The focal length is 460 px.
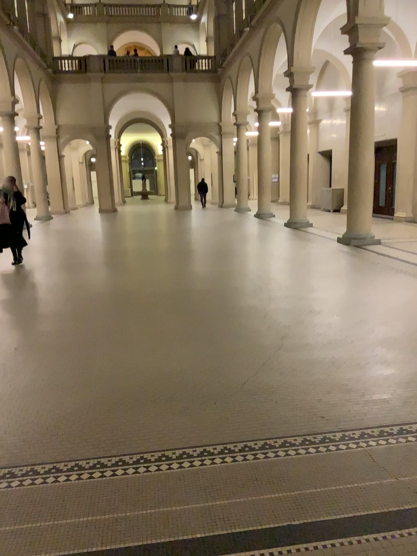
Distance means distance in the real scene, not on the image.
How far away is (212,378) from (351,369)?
3.72 ft

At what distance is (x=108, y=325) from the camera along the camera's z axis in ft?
16.3

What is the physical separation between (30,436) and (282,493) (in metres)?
1.61

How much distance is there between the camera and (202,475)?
2494mm

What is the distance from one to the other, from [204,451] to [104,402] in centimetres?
98

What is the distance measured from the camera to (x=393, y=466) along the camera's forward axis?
2494 millimetres

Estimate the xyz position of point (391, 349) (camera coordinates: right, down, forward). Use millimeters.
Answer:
(1633, 693, 4109)

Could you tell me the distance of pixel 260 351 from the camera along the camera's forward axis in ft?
13.8

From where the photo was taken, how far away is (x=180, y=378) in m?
3.73

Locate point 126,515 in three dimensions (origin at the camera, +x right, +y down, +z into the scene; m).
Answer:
(-0.39, 1.17, 2.22)

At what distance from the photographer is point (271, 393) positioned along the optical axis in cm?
342

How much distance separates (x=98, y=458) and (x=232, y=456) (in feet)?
2.55

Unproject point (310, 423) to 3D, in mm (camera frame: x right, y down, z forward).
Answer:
(664, 977, 2973)

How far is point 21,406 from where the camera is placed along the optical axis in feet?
10.9

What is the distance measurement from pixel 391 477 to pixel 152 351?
2.40m

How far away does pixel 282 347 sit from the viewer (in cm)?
428

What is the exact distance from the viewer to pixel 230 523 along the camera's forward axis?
2.14m
